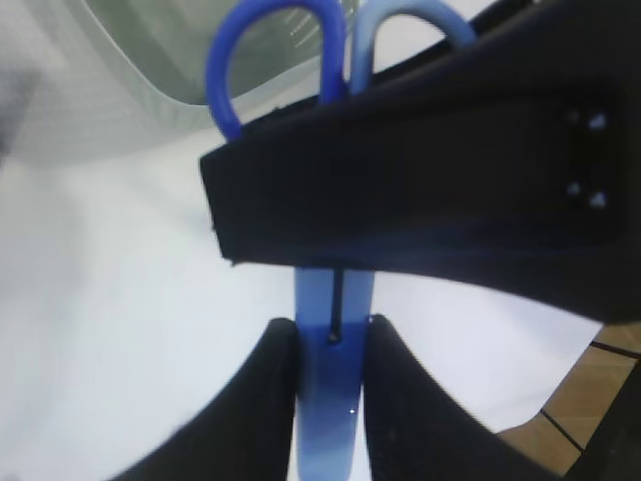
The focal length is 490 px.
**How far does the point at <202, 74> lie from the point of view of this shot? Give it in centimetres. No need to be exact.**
37

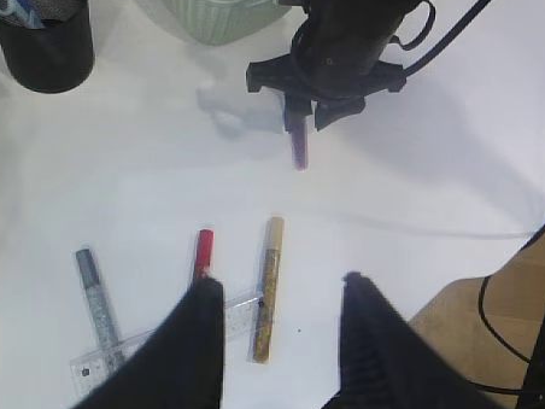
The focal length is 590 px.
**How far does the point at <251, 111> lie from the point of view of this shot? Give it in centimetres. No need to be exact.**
60

